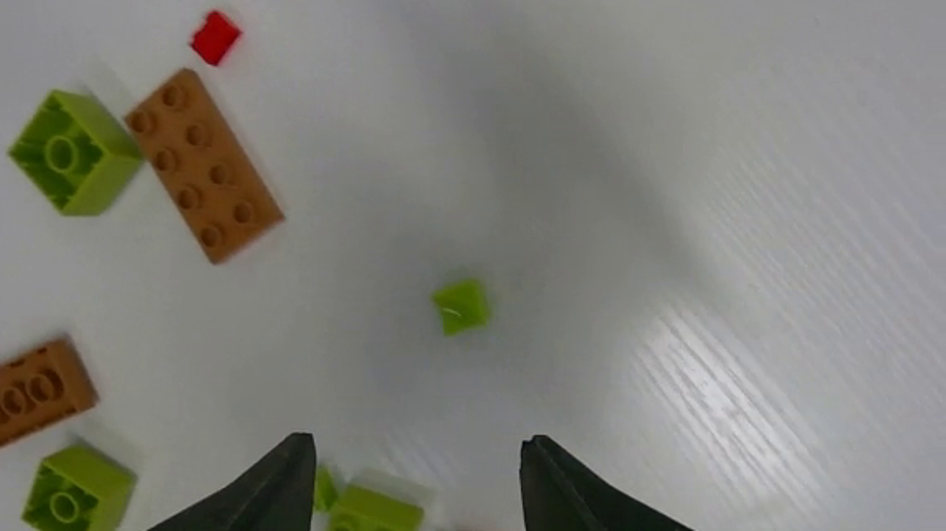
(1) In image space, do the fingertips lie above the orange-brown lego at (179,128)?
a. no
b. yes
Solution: a. no
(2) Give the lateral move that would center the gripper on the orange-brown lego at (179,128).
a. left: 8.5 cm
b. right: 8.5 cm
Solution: a. left: 8.5 cm
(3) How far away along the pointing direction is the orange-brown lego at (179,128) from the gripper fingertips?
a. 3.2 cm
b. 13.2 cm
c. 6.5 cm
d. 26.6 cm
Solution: b. 13.2 cm
